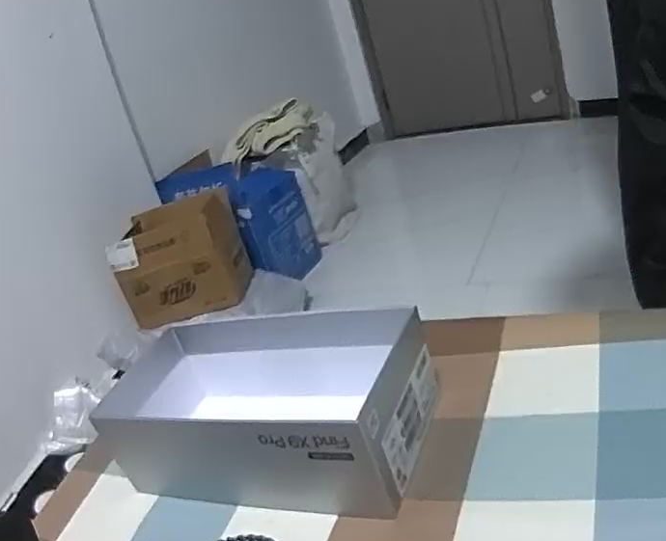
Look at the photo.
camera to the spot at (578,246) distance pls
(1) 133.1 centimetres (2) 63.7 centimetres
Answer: (1)
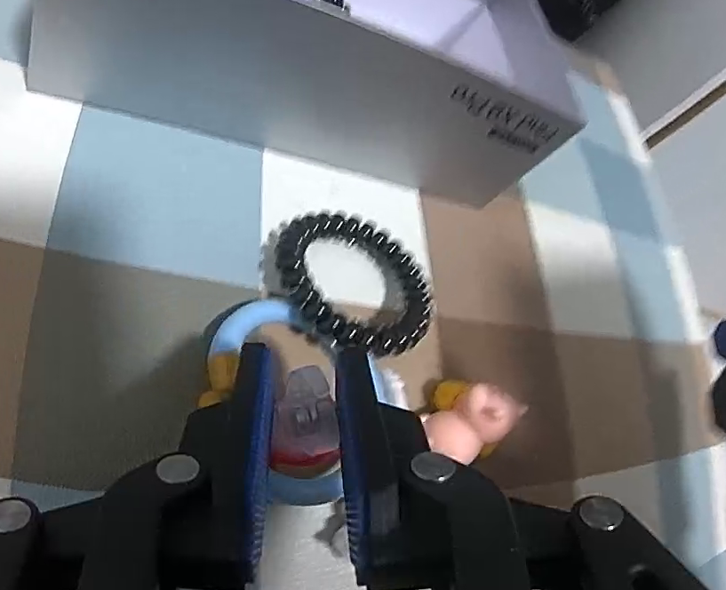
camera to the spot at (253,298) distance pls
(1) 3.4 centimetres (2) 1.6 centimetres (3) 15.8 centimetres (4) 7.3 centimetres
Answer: (3)
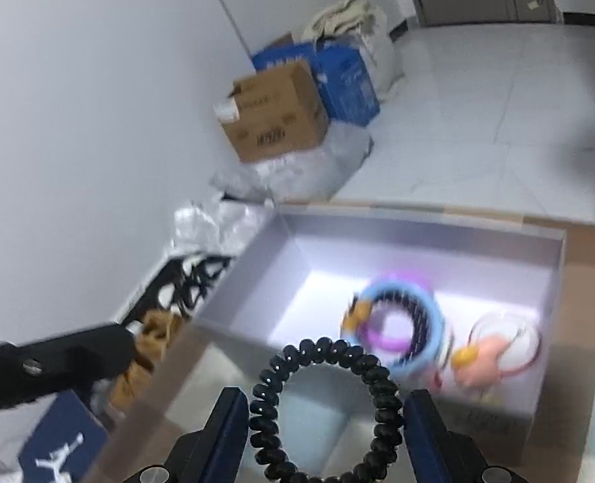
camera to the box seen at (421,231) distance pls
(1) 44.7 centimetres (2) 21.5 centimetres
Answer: (2)
